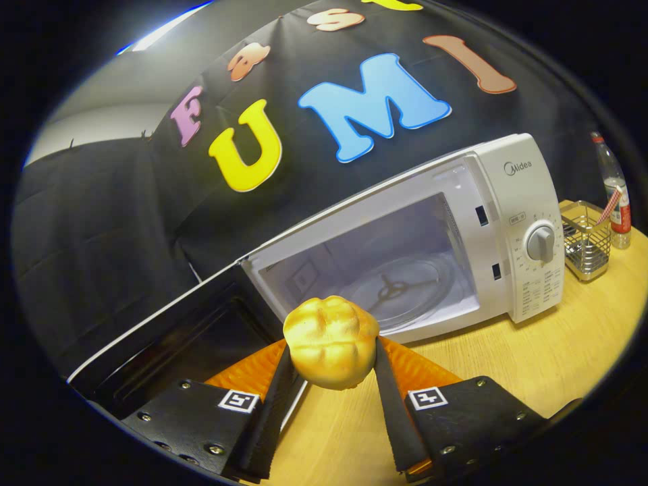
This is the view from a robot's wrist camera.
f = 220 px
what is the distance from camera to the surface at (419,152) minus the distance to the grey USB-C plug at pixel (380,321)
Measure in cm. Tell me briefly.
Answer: There isn't a grey USB-C plug in this view.
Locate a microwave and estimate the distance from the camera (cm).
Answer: (517,223), 14.7 centimeters
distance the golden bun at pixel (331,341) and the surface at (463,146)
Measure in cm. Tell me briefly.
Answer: About 52.4 centimeters, straight-line.
